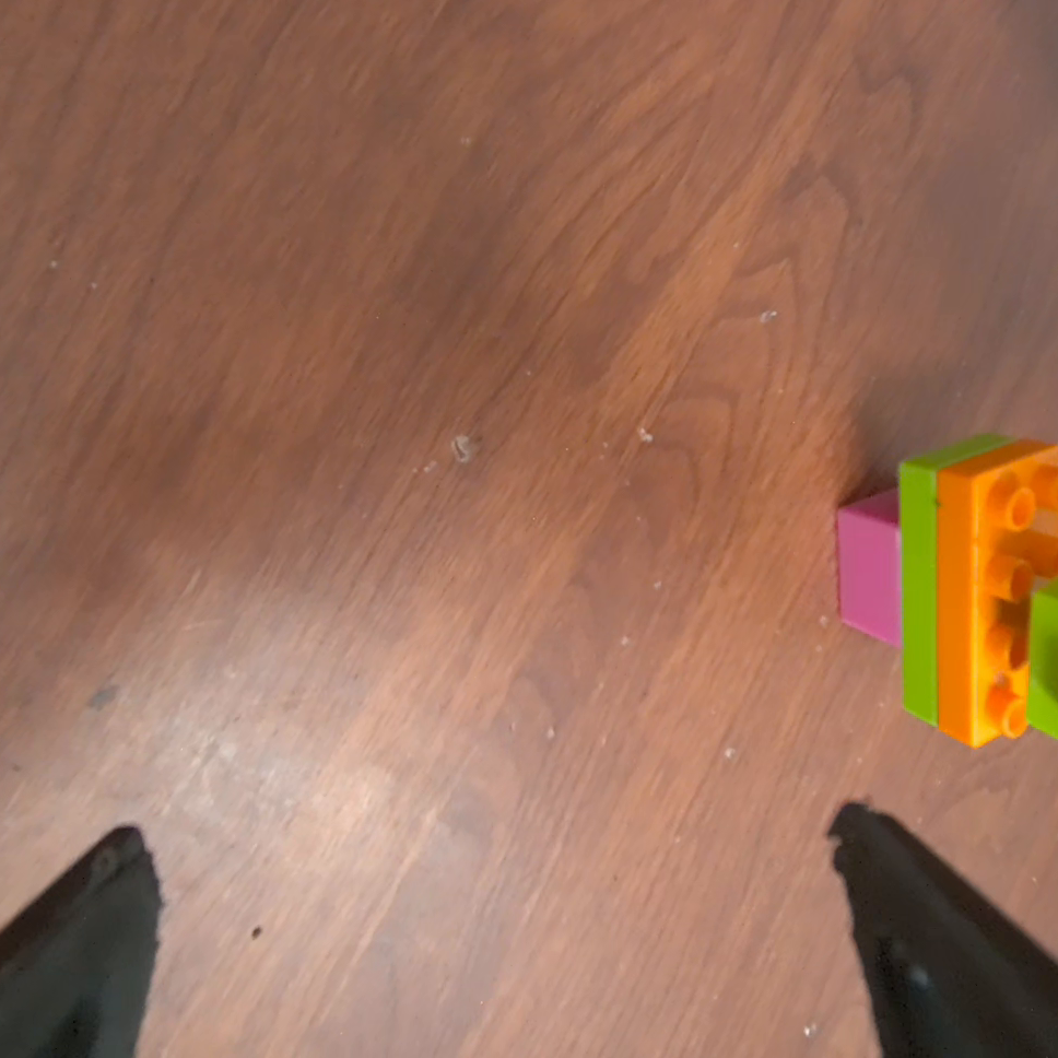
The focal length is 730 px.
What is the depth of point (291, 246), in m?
0.134
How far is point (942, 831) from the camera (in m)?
0.238
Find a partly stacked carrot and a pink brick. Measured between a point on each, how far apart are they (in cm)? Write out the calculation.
Partly stacked carrot: pixel (963, 590), depth ≈ 16.9 cm
Pink brick: pixel (867, 574), depth ≈ 19.5 cm
Difference in the image plane ≈ 1.0 cm
Depth difference = 19.5 - 16.9 = 2.6 cm
Total distance = √(difference in the image plane² + depth difference²) = √(1.0² + 2.6²) = 2.8 cm
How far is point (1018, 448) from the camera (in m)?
0.179
